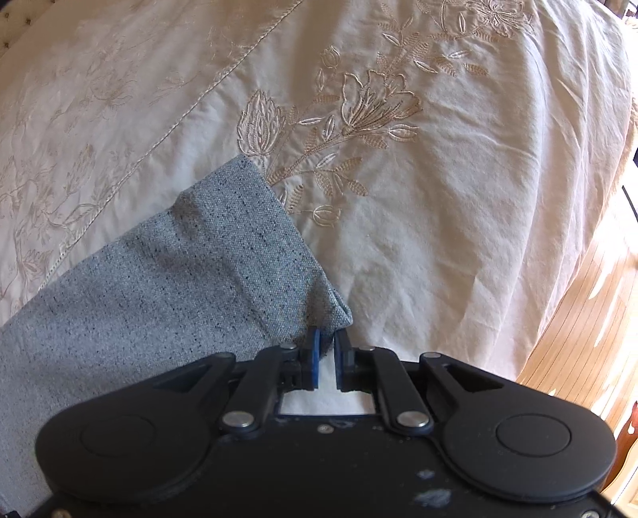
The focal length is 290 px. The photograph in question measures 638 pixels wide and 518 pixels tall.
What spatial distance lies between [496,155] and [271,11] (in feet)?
0.78

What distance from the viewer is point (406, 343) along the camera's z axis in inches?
6.54

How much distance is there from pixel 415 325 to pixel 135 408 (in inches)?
5.92

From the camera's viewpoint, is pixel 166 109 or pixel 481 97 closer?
pixel 481 97

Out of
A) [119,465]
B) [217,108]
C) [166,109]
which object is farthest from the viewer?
[166,109]

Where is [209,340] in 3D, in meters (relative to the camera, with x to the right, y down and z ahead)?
(-0.068, 0.046, 0.155)

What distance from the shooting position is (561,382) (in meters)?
0.68

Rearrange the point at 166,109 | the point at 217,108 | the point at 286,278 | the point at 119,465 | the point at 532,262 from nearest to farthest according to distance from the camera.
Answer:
the point at 119,465 → the point at 286,278 → the point at 532,262 → the point at 217,108 → the point at 166,109

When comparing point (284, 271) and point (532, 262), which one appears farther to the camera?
point (532, 262)

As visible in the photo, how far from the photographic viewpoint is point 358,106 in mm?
184

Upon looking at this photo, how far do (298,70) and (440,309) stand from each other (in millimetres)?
202

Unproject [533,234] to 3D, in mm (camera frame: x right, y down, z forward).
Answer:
(151, -18, 178)

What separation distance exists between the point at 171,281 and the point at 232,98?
152 millimetres

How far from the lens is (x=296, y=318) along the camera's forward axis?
0.507ft

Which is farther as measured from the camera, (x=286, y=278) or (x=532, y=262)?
(x=532, y=262)

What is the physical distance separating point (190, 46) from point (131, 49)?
0.14 m

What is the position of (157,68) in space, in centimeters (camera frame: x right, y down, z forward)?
(-20.2, -22.6, 25.2)

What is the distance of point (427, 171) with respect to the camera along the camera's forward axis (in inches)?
6.68

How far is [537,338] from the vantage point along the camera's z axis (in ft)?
0.61

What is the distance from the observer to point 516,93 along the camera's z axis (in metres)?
0.15

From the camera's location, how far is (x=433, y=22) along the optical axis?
0.16 meters

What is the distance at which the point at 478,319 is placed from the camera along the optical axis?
6.20 inches

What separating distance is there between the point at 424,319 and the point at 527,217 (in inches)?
3.65
